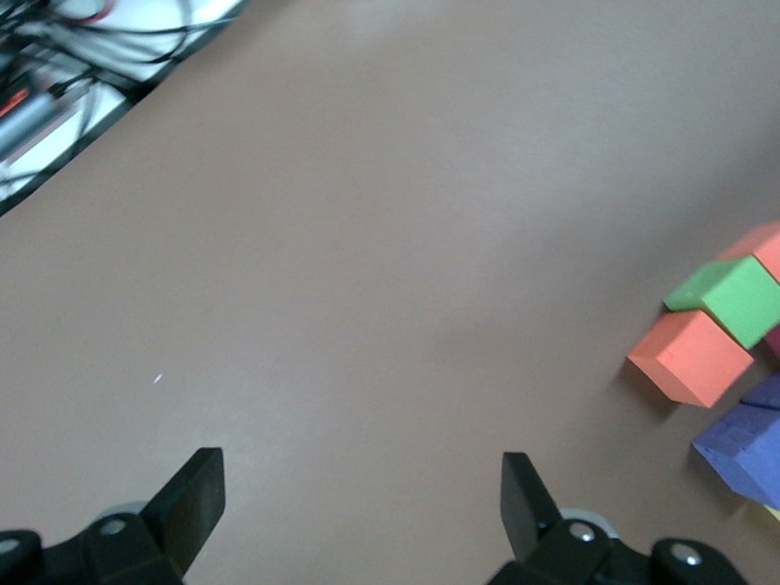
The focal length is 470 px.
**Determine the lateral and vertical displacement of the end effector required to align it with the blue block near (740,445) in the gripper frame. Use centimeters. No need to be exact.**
The gripper should go 32 centimeters to the right and 9 centimeters down.

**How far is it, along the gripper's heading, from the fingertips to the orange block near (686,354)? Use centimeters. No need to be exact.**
About 25 centimeters, forward only.

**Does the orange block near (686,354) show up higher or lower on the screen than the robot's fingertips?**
In the shot, the orange block near (686,354) appears higher than the robot's fingertips.

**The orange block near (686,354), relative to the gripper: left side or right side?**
Right, judging by the image.

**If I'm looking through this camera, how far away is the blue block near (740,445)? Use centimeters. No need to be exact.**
It's roughly 41 centimeters from the lens.

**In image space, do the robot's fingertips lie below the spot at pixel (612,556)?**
No.

